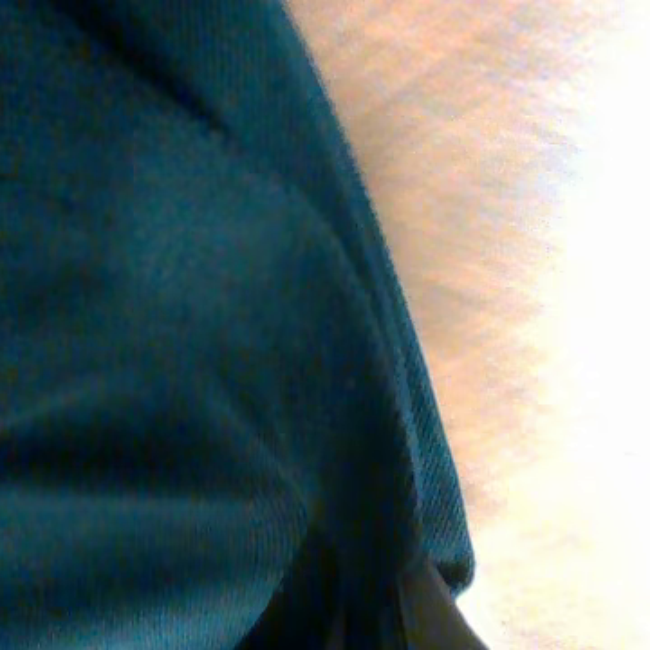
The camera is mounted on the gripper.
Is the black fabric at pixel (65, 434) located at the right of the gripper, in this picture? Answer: No.
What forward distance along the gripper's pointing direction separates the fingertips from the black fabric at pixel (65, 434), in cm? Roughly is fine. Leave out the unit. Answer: 3
